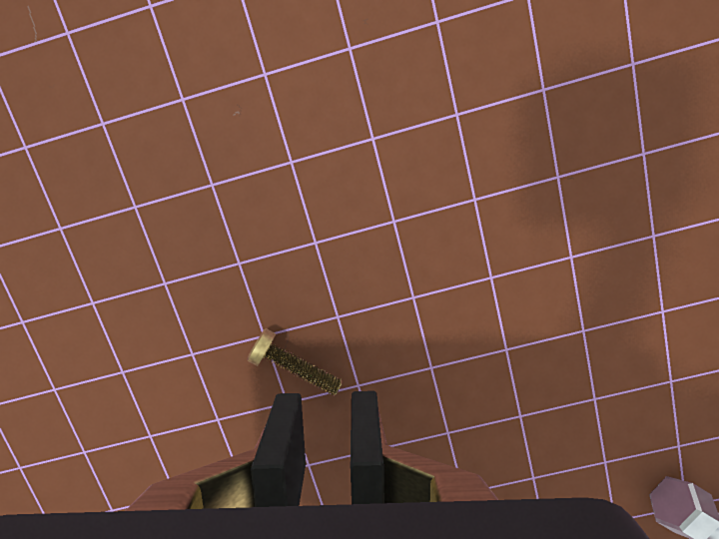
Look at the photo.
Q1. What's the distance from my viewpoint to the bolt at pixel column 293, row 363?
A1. Approximately 12.7 centimetres

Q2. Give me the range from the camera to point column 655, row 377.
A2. Approximately 13.4 centimetres

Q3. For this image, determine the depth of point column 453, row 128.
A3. Approximately 11.8 centimetres

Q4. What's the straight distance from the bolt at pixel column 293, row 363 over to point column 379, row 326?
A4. Approximately 3.0 centimetres

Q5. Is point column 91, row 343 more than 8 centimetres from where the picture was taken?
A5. Yes

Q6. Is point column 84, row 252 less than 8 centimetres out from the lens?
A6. No

